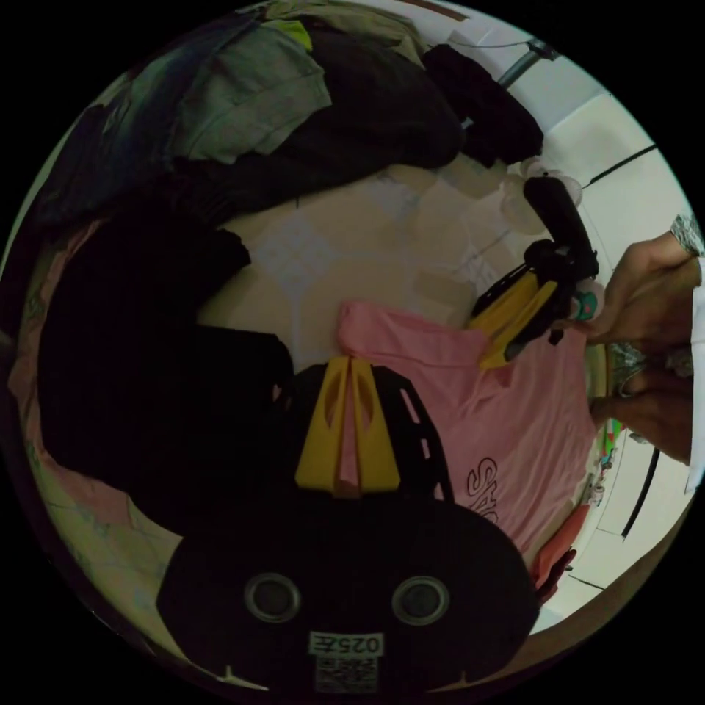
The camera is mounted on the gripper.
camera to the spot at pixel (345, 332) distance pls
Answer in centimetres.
27.7 cm.
